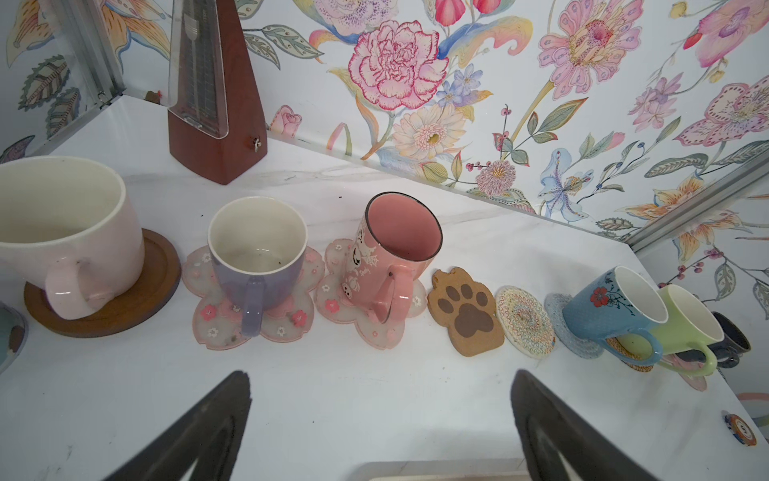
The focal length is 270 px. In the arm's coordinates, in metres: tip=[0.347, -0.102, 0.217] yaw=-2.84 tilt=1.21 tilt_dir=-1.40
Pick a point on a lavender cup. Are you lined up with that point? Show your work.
Lavender cup: pixel (257, 229)
Going straight down, the gripper lands at: (303, 451)
Gap right in the picture ≈ -0.089 m
Gap up in the picture ≈ 0.179 m
Picture right, in the arm's axes = (cos(yaw), sin(yaw)) = (cos(-2.84), sin(-2.84)) = (-0.955, -0.297)
Picture up, in the arm's axes = (-sin(yaw), cos(yaw)) = (0.297, -0.955)
Move = gap right × picture right + gap up × picture up = -0.089 × (-0.955, -0.297) + 0.179 × (0.297, -0.955) = (0.138, -0.145) m
Goal = tip + move = (0.347, -0.102) + (0.138, -0.145) = (0.485, -0.247) m
Distance to move = √(0.138² + (-0.145)²) = 0.200 m
Lined up (within 0.02 m)? 0.200 ≥ 0.02, so no
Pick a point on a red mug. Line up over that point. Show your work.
Red mug: pixel (415, 233)
Going straight down, the gripper lands at: (303, 451)
Gap right in the picture ≈ 0.082 m
Gap up in the picture ≈ 0.183 m
Picture right, in the arm's axes = (cos(yaw), sin(yaw)) = (cos(-2.84), sin(-2.84)) = (-0.955, -0.297)
Picture up, in the arm's axes = (-sin(yaw), cos(yaw)) = (0.297, -0.955)
Move = gap right × picture right + gap up × picture up = 0.082 × (-0.955, -0.297) + 0.183 × (0.297, -0.955) = (-0.024, -0.199) m
Goal = tip + move = (0.347, -0.102) + (-0.024, -0.199) = (0.323, -0.301) m
Distance to move = √((-0.024)² + (-0.199)²) = 0.200 m
Lined up already (within 0.02 m)? 0.200 ≥ 0.02, so no
